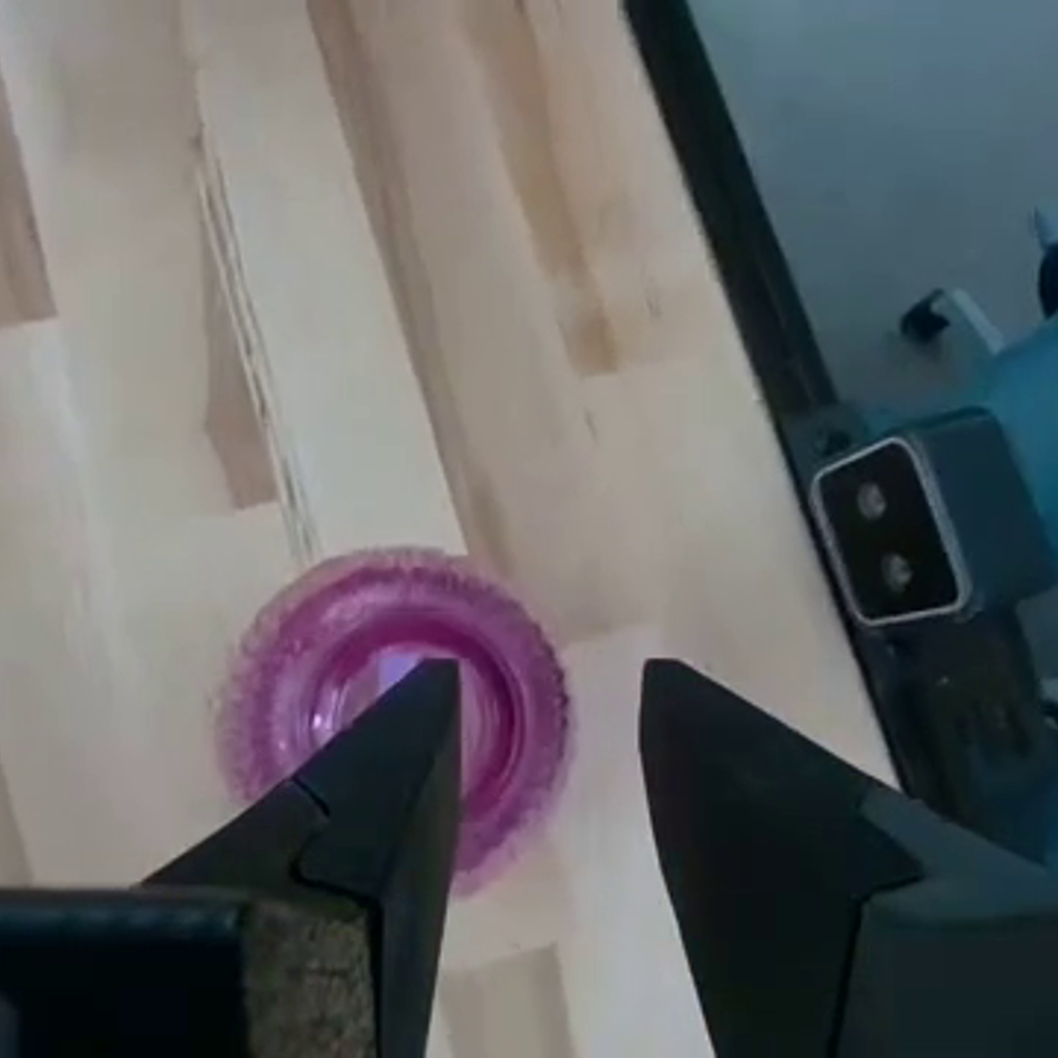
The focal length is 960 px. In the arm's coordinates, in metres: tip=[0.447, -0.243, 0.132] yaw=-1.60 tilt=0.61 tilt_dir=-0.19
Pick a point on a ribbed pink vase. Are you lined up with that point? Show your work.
Ribbed pink vase: at (383, 612)
Spot straight below the gripper: (522, 720)
Offset right in the picture ≈ -0.020 m
Offset up in the picture ≈ 0.016 m
Picture right, in the arm's axes = (cos(yaw), sin(yaw)) = (cos(-1.60), sin(-1.60)) = (-0.029, -1.000)
Picture up, in the arm's axes = (-sin(yaw), cos(yaw)) = (1.000, -0.029)
Move = offset right × picture right + offset up × picture up = -0.020 × (-0.029, -1.000) + 0.016 × (1.000, -0.029) = (0.017, 0.020) m
Target = tip + move = (0.447, -0.243) + (0.017, 0.020) = (0.464, -0.223) m
Distance to move = √(0.017² + 0.020²) = 0.026 m
Lined up (within 0.02 m)? 0.026 ≥ 0.02, so no
